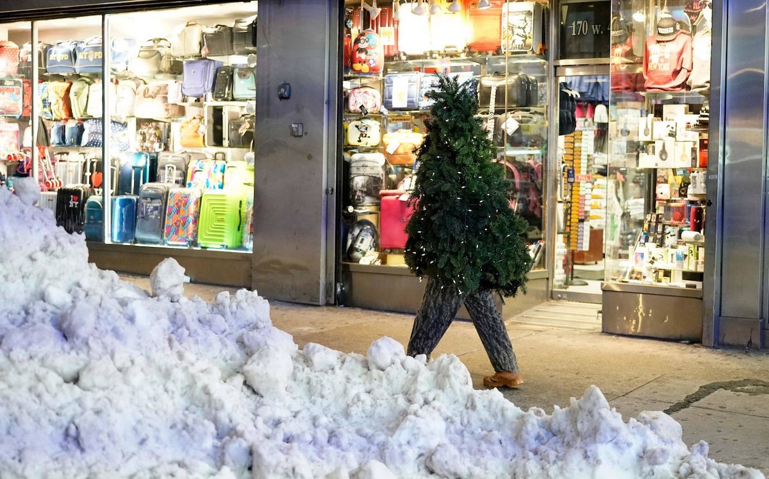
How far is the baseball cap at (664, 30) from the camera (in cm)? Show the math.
Edges: (666, 16), (666, 41)
Real size ≈ 22.2 cm
Size in pixels = 41 - 16 = 25 px
Focal length ≈ 970 px
Distance from the camera = focal length · real size / size in pixels = 970 · 22.2 / 25 = 861.4 cm
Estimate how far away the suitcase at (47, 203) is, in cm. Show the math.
Edges: (55, 191), (55, 213)
Real size ≈ 30.6 cm
Size in pixels = 213 - 191 = 22 px
Distance from the camera = focal length · real size / size in pixels = 970 · 30.6 / 22 = 1349.2 cm
